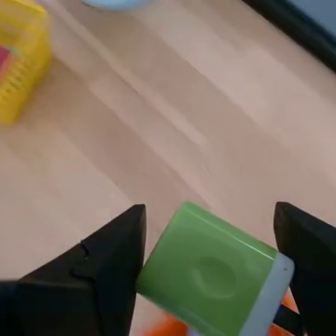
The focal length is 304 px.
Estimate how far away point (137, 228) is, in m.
0.090
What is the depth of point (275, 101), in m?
0.306
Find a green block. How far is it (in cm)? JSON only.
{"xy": [207, 269], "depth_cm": 8.1}
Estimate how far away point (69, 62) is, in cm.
31.3
